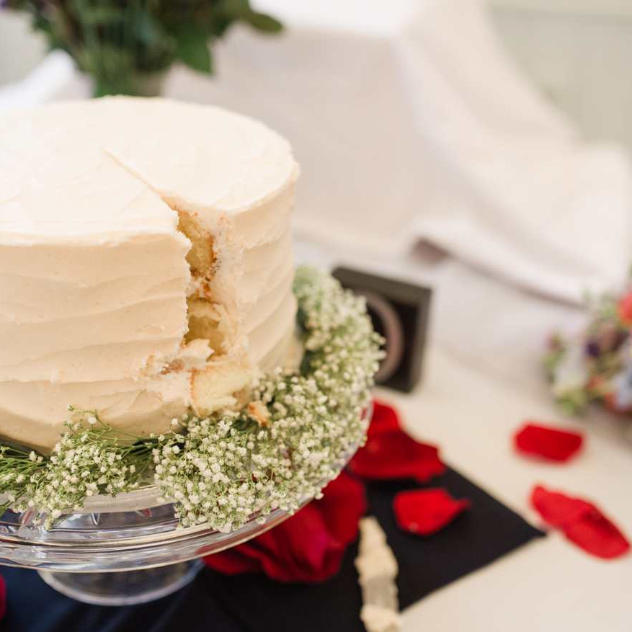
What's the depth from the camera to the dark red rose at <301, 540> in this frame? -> 59.5 cm.
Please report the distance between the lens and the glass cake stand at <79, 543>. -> 48.9 cm.
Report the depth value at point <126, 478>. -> 50.3 cm.
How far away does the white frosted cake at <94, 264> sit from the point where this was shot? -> 46.7 cm.
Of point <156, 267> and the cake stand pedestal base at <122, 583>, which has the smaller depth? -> Point <156, 267>.
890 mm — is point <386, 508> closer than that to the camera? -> Yes.
